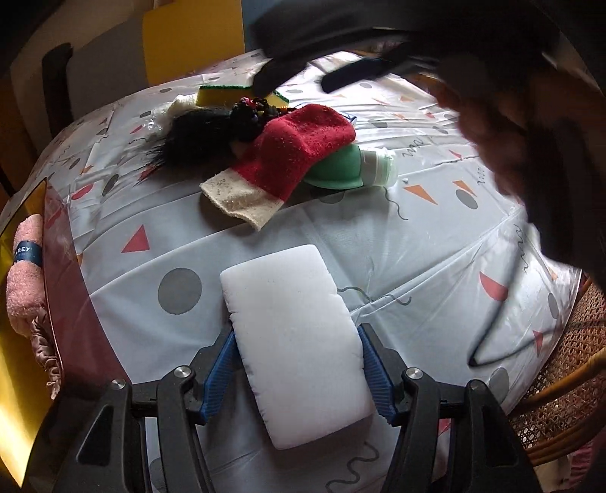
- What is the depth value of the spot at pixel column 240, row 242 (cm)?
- Approximately 15.4 centimetres
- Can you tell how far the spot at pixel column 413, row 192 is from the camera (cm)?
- Approximately 19.8 centimetres
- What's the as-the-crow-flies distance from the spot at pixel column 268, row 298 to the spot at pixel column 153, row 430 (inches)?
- Approximately 4.0 inches
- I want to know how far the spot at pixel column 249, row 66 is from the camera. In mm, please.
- Approximately 452 millimetres
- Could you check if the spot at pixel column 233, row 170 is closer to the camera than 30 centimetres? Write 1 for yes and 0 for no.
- 1
